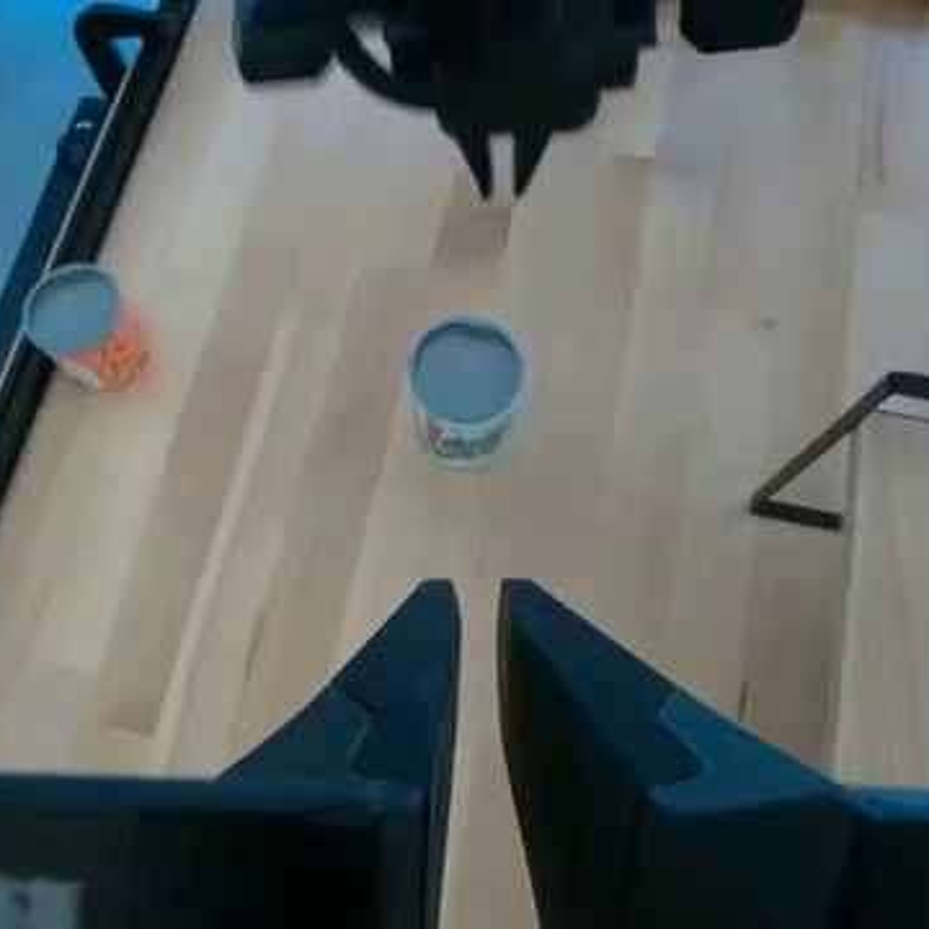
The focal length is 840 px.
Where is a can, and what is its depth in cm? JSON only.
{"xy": [465, 357], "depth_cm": 48.0}
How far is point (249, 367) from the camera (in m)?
0.574
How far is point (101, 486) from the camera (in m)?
0.553
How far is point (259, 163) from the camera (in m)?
0.631
